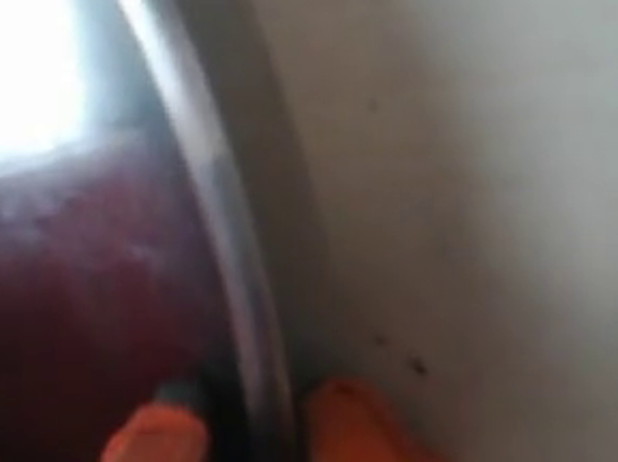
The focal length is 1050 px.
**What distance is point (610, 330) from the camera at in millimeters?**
111 mm

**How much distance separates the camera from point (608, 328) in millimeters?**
111 mm

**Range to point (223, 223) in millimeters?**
111 mm

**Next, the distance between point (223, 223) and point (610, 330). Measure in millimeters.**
41 mm

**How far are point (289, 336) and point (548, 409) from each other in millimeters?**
31 mm

